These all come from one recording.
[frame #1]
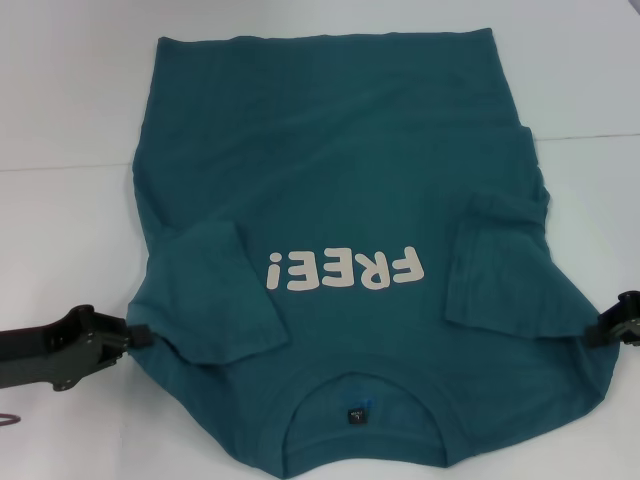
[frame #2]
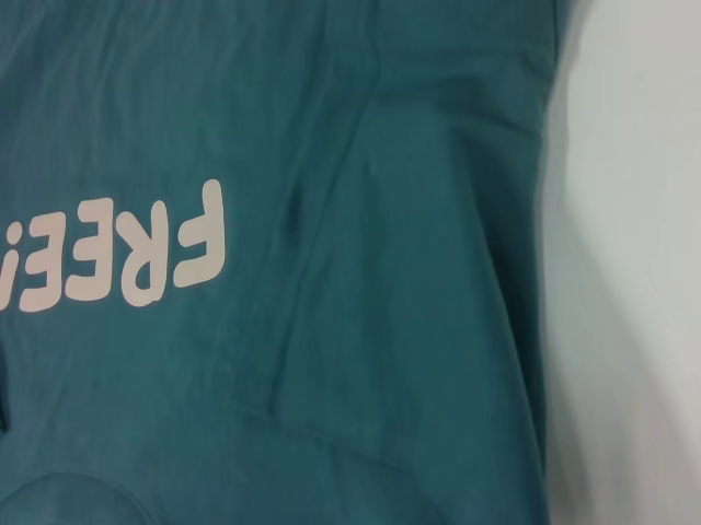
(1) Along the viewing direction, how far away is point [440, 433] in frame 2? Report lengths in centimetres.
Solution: 22.2 cm, roughly.
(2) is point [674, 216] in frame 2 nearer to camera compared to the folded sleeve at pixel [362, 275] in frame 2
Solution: Yes
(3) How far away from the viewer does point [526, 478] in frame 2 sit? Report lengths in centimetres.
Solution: Maybe 20.3 cm.
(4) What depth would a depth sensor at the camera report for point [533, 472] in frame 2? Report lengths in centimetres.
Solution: Approximately 20.3 cm.
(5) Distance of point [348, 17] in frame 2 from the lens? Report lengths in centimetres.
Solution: That's 29.0 cm.
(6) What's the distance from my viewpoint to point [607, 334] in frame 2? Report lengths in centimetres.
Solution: I'd estimate 21.4 cm.
